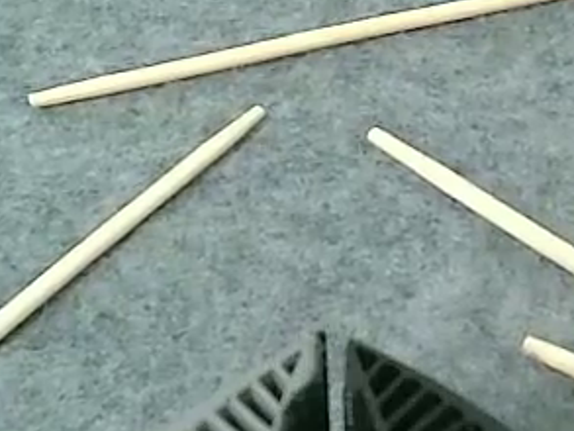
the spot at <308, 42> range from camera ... 20.3 centimetres
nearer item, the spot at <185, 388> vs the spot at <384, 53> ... the spot at <185, 388>
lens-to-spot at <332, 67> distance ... 19.9 centimetres
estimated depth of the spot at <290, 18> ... 20.9 centimetres
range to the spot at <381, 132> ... 18.9 centimetres
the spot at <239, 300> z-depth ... 17.7 centimetres
